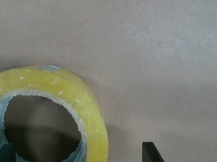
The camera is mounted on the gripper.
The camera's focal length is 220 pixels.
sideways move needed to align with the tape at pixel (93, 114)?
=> Estimate: 1.1 centimetres right.
